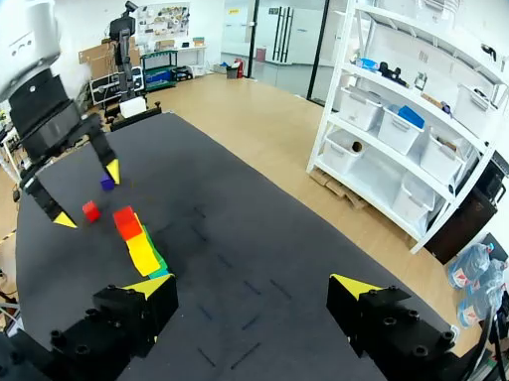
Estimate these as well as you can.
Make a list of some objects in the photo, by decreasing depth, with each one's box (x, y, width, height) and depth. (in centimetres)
1. white storage shelf: [315, 155, 111, 85]; 146.5 cm
2. white plastic bin: [323, 130, 42, 45]; 138.8 cm
3. white plastic bin: [340, 86, 42, 45]; 115.1 cm
4. white plastic bin: [393, 173, 42, 51]; 114.3 cm
5. white storage shelf: [329, 114, 125, 86]; 104.3 cm
6. white plastic bin: [378, 108, 46, 47]; 103.8 cm
7. purple block: [100, 174, 15, 17]; 41.1 cm
8. red block: [83, 201, 17, 21]; 34.0 cm
9. yellow block: [126, 232, 34, 44]; 24.5 cm
10. red block: [113, 206, 29, 35]; 23.9 cm

